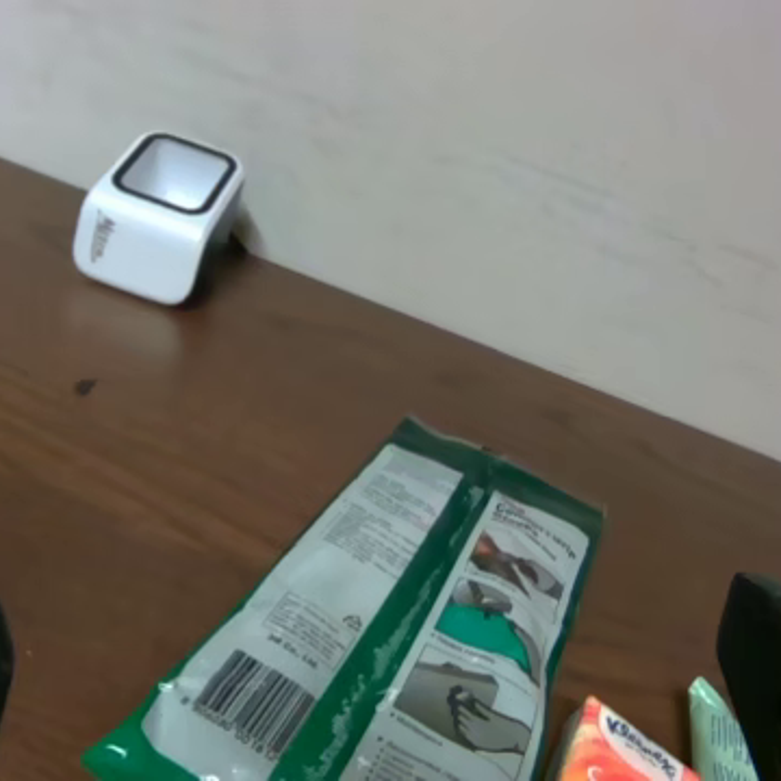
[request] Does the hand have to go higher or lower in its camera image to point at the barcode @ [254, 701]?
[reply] down
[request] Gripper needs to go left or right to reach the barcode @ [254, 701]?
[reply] left
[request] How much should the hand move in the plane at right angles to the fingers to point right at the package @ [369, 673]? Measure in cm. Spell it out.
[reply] one centimetre to the right and fifteen centimetres down
